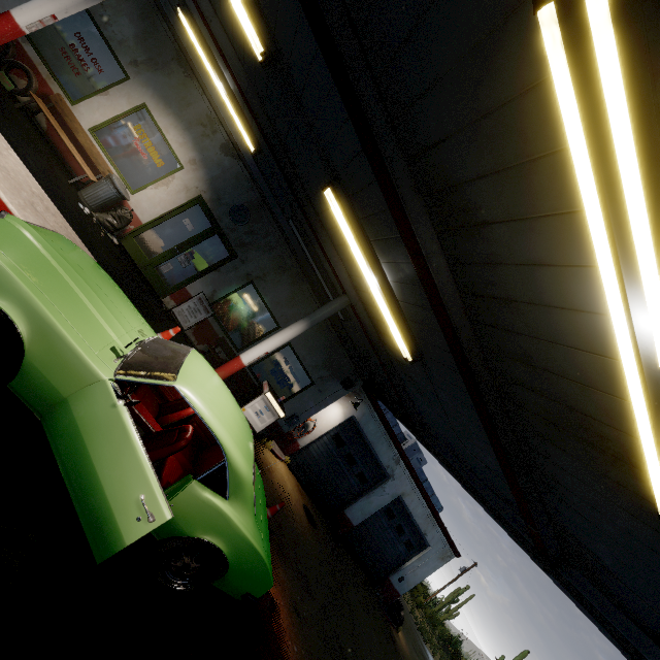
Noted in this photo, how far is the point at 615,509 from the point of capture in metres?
2.90

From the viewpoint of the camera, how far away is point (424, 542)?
15453 millimetres

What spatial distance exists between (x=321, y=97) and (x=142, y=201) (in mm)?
7320

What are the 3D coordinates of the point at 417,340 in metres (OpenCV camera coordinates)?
(1.36, 0.17, 5.16)

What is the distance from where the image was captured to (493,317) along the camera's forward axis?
9.79 feet

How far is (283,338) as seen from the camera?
6723 millimetres

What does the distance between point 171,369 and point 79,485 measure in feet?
4.23

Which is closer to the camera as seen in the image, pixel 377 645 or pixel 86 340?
pixel 86 340

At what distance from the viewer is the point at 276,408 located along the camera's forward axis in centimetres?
676

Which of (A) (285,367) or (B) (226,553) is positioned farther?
(A) (285,367)

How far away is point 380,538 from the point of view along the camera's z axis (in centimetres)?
1475

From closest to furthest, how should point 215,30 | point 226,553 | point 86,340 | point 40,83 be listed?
point 86,340 → point 226,553 → point 215,30 → point 40,83

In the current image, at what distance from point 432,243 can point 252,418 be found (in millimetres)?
5100

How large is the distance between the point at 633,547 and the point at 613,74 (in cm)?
377

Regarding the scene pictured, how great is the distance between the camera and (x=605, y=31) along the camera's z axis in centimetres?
113

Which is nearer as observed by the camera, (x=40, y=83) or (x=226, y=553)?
(x=226, y=553)

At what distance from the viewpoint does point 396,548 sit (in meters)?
15.1

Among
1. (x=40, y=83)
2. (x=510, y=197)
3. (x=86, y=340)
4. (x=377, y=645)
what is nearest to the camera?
(x=510, y=197)

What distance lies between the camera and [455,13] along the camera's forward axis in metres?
1.79

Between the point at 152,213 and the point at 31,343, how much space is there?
24.5 feet

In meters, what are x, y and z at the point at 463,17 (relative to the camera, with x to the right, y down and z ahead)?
(0.71, -1.67, 1.76)

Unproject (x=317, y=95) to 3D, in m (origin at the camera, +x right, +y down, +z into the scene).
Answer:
(-0.15, -2.66, 3.74)

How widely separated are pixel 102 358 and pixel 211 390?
1.26m
